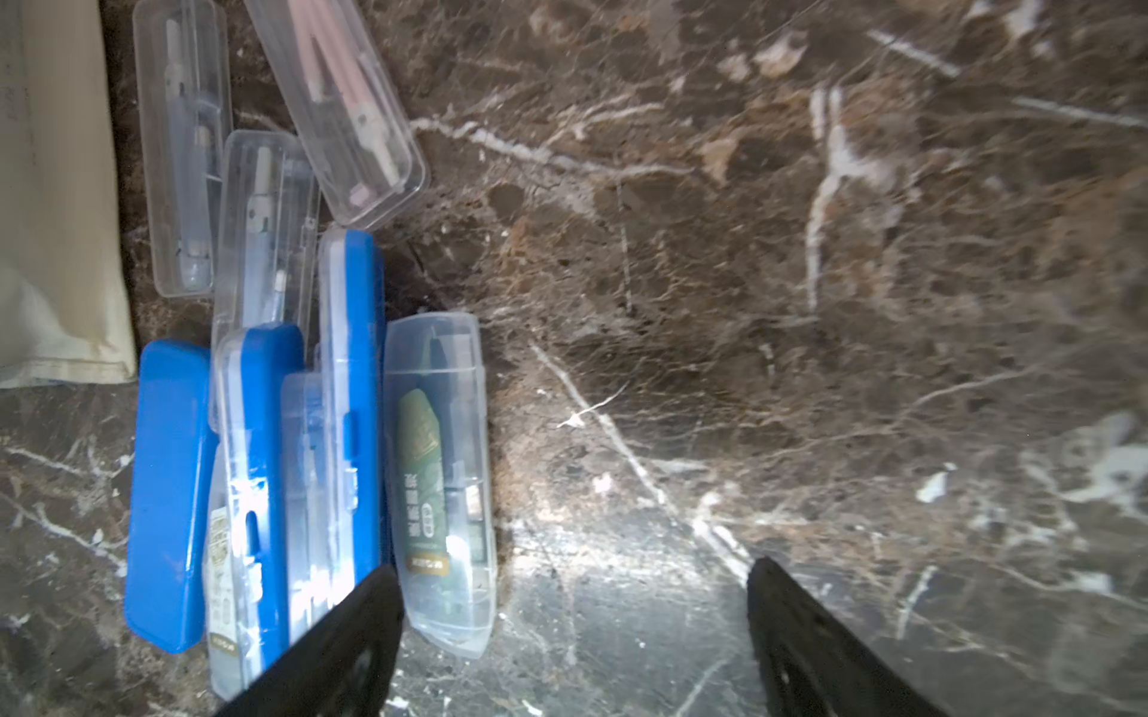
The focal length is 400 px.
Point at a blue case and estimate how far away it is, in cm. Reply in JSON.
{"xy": [177, 441], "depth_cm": 20.9}
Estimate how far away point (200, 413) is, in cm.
20.5
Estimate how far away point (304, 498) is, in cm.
16.1
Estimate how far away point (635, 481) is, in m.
0.16
